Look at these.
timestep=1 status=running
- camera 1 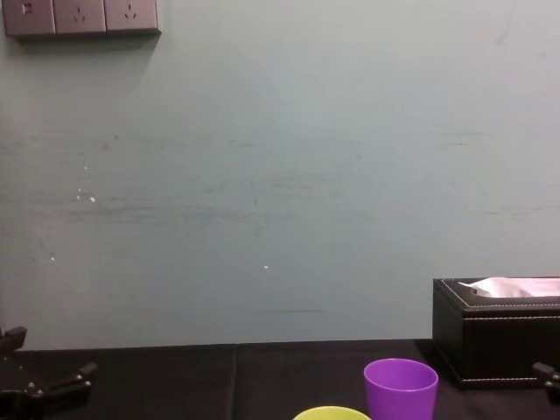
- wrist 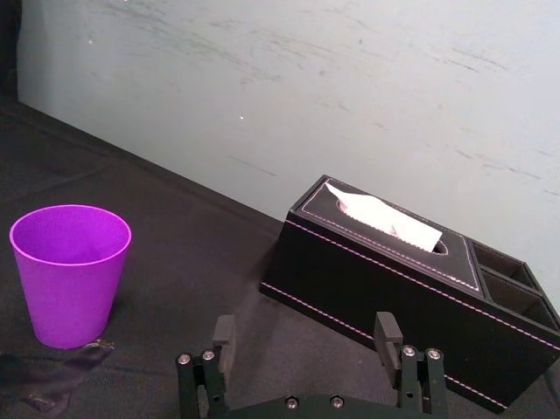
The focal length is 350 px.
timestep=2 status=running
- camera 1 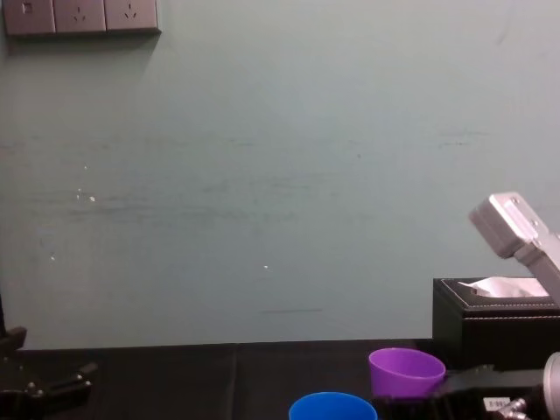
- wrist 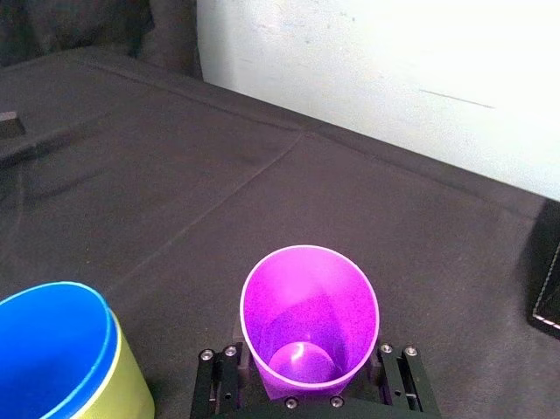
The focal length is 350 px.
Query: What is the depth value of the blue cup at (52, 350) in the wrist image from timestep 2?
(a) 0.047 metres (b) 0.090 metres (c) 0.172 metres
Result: c
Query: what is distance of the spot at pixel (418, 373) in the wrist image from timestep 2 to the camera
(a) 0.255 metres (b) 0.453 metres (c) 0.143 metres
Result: c
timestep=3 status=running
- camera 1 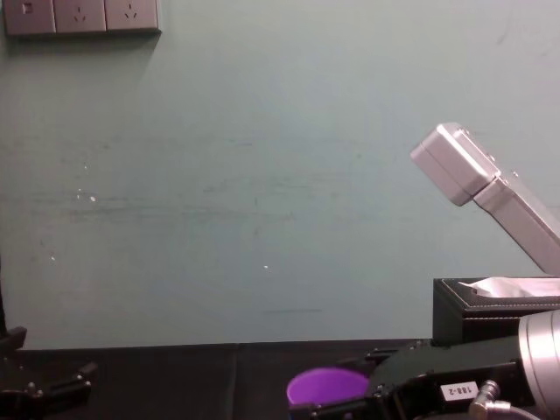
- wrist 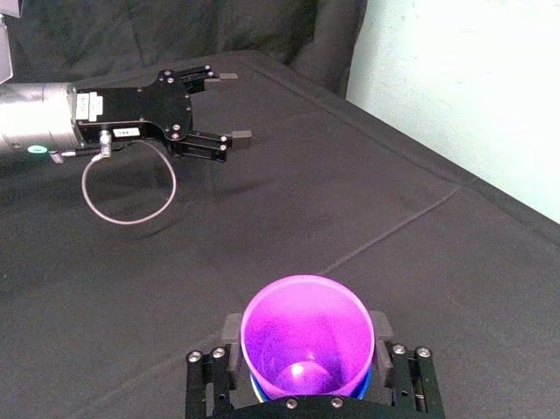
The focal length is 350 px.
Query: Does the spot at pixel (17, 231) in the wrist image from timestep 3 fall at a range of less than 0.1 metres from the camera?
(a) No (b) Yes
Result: a
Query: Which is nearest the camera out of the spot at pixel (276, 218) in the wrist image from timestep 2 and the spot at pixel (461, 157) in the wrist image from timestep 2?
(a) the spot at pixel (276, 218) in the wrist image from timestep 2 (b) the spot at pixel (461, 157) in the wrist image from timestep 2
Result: a
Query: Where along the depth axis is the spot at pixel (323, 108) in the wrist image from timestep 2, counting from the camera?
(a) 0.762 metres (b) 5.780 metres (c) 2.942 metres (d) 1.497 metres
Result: a
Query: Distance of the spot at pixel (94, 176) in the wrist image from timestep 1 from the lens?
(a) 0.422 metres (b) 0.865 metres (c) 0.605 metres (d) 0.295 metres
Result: a
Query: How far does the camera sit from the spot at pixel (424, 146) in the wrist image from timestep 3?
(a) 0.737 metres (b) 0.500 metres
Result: b
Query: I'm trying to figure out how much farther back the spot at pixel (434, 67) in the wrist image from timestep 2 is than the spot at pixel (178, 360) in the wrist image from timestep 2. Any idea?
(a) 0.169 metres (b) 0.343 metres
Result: b
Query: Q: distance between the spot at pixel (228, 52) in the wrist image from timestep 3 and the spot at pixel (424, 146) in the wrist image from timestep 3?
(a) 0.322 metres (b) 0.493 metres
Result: b
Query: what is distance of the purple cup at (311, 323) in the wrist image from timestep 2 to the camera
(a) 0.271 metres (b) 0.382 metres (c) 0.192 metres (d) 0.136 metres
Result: c
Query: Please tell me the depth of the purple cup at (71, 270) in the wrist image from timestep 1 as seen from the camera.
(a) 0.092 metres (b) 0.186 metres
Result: b
